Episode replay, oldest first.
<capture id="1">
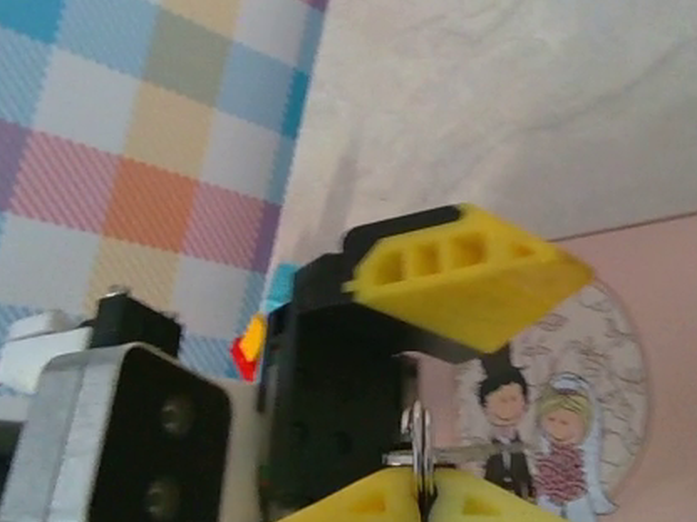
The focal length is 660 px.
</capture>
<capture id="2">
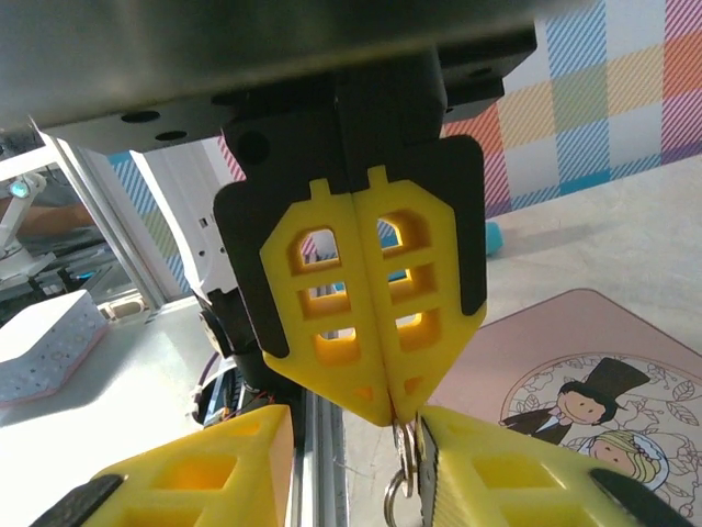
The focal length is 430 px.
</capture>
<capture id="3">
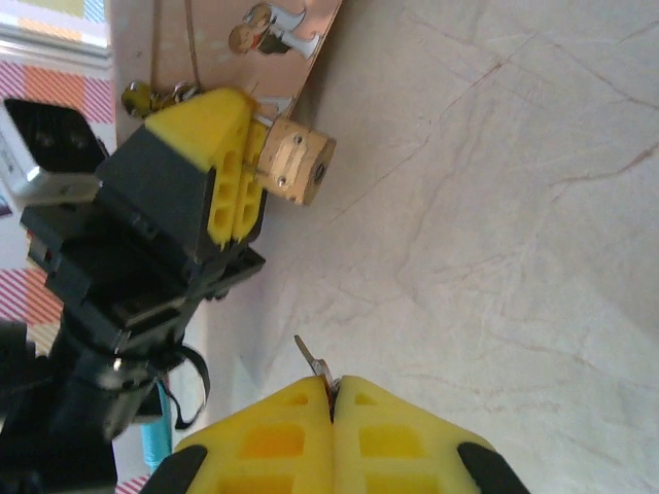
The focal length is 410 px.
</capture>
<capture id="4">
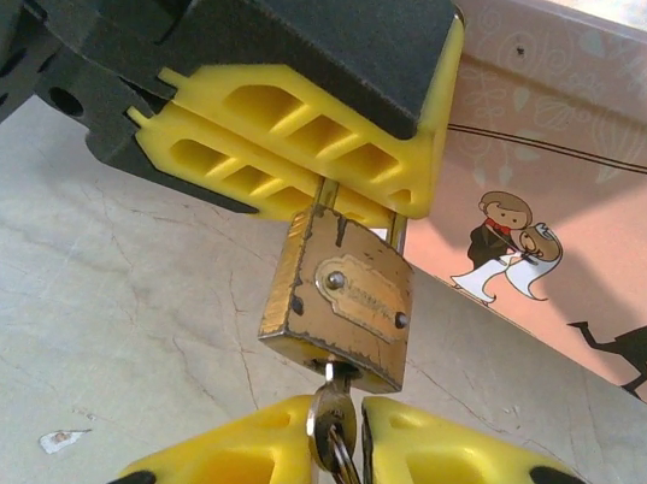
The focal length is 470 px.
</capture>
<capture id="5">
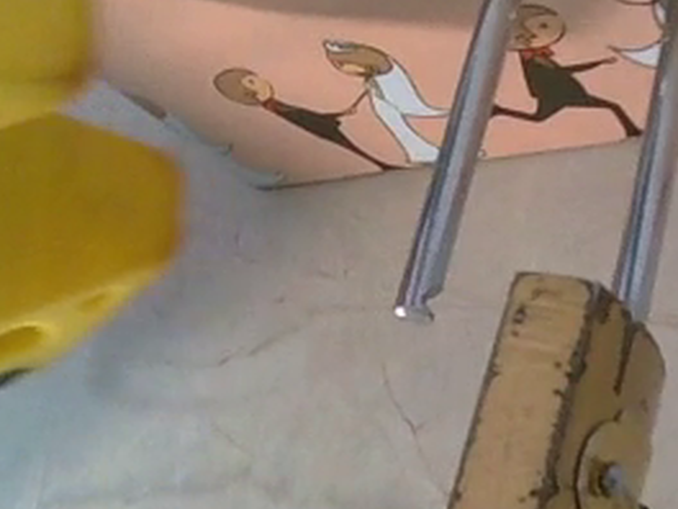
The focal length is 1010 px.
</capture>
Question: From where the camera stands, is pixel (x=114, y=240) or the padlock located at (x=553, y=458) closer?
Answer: padlock located at (x=553, y=458)

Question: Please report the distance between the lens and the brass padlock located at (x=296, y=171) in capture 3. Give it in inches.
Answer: 6.4

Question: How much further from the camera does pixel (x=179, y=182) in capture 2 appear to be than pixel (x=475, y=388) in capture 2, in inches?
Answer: 2.6

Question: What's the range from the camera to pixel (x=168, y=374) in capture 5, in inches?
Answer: 8.9

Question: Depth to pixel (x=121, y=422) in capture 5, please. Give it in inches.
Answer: 9.0

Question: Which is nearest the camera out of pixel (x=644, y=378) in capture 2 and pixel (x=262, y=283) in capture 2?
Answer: pixel (x=262, y=283) in capture 2

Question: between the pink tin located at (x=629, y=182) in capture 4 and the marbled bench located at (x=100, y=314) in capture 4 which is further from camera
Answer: marbled bench

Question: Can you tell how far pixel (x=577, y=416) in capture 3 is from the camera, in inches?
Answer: 4.5

